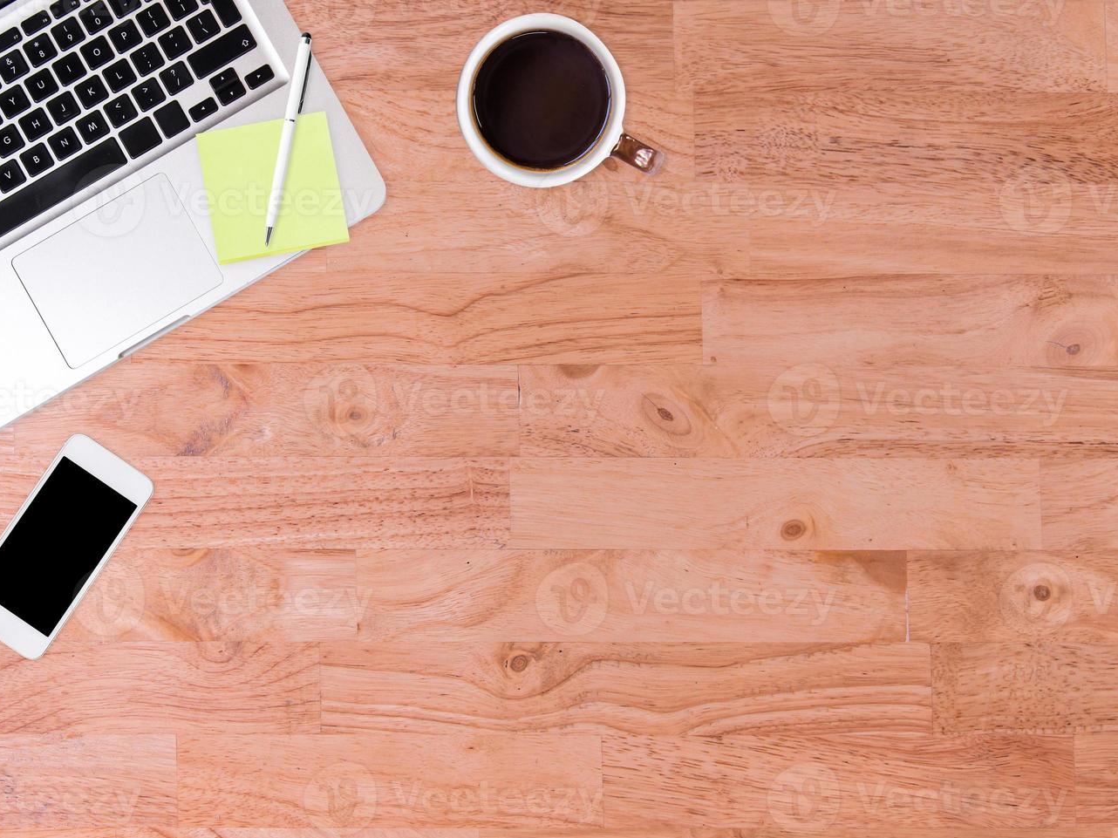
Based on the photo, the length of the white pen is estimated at 121 mm.
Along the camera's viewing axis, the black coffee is 553 mm out.
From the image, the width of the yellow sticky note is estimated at 86 mm.
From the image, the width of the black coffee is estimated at 76 mm.
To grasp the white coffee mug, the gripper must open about 92 mm.
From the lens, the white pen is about 558 mm away.
